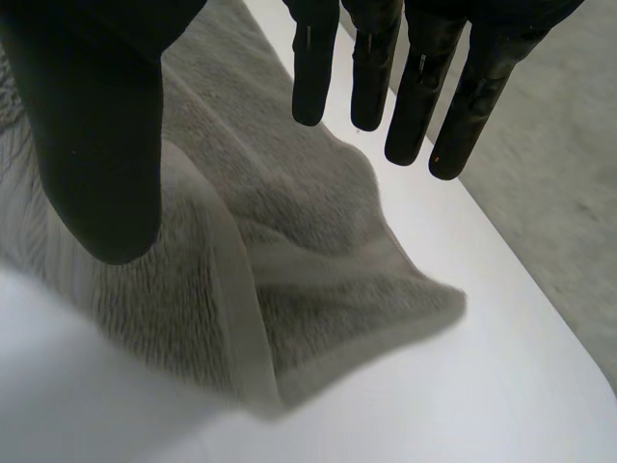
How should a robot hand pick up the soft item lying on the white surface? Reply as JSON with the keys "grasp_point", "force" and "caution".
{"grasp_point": "a raised fold or the hemmed edge", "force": "gentle but firm pinch", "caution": "lift slowly, since the fabric can unfold or slip"}
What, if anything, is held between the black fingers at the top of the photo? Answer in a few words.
Nothing
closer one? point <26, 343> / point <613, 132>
Point <26, 343>
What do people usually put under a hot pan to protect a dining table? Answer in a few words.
A trivet or heatproof mat
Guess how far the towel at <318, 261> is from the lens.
26.9 centimetres
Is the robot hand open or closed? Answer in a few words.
Open
